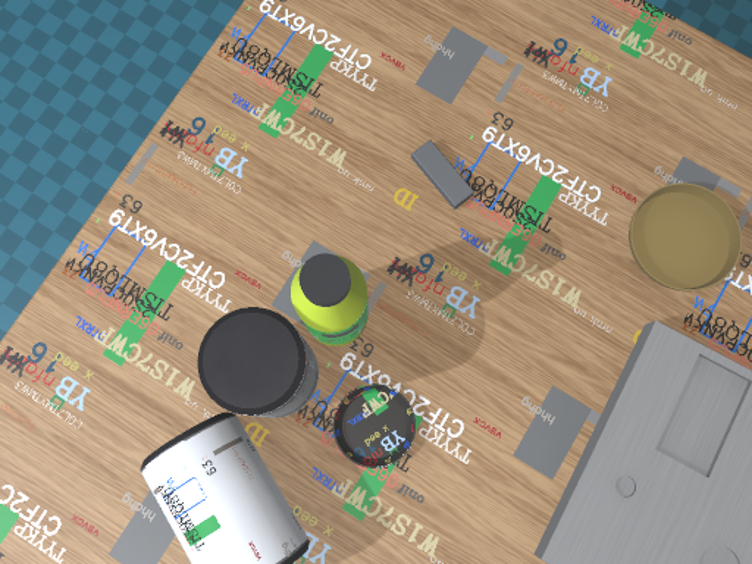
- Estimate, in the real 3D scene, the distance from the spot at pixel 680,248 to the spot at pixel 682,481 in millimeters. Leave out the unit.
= 177
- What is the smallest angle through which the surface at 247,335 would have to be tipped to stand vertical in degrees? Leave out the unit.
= 90
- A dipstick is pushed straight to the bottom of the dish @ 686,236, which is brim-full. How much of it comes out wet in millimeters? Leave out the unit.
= 12
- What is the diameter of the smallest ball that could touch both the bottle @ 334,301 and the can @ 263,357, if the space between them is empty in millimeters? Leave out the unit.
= 7
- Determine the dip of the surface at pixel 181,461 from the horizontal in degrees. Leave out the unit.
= 5
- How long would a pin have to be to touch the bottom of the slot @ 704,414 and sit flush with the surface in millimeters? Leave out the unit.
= 6
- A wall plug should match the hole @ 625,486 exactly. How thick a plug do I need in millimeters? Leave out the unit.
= 15
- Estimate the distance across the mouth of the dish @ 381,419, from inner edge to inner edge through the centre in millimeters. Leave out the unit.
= 59
